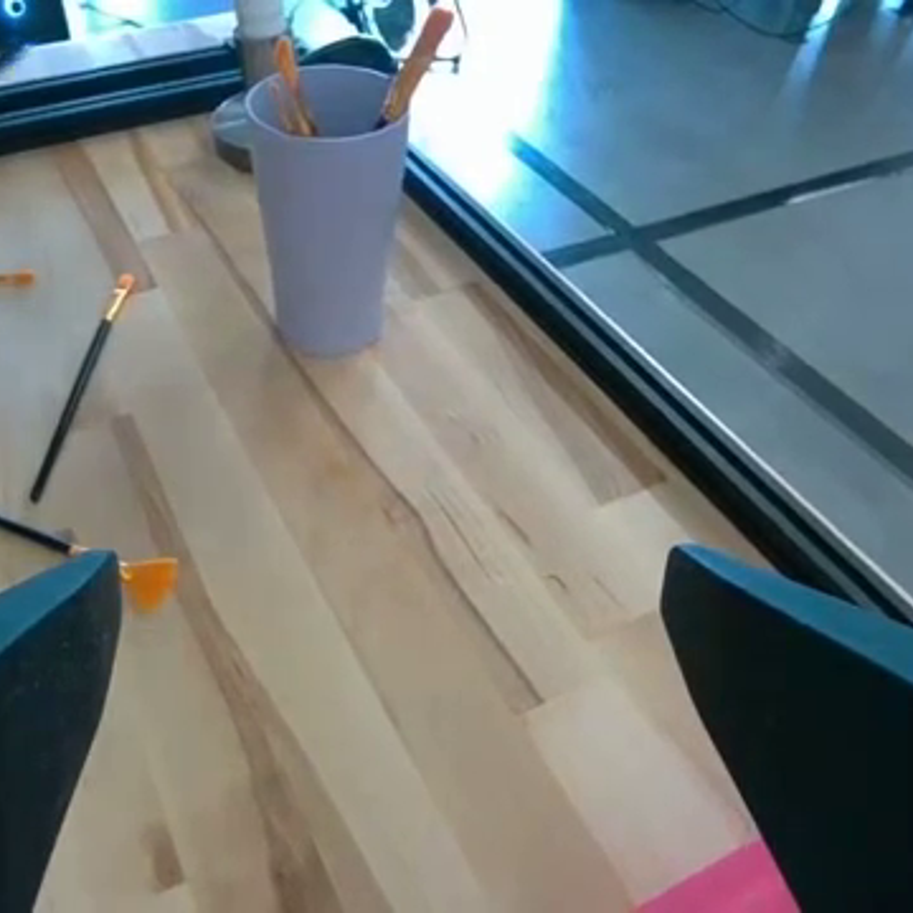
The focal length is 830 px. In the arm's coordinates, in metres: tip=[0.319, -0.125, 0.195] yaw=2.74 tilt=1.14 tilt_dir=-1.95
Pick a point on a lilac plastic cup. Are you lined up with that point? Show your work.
Lilac plastic cup: at (325, 176)
Where the gripper would land, going straight down: below the image
Offset right in the image ≈ -0.019 m
Offset up in the image ≈ 0.279 m
Image right, in the arm's axes = (cos(yaw), sin(yaw)) = (cos(2.74), sin(2.74)) = (-0.920, 0.391)
Image up, in the arm's axes = (-sin(yaw), cos(yaw)) = (-0.391, -0.920)
Move = offset right * image right + offset up * image up = -0.019 * (-0.920, 0.391) + 0.279 * (-0.391, -0.920) = (-0.092, -0.264) m
New position = tip + move = (0.319, -0.125) + (-0.092, -0.264) = (0.227, -0.389) m
Distance to move = sqrt((-0.092)^2 + (-0.264)^2) = 0.280 m
Lined up (within 0.02 m)? 0.280 >= 0.02, so no
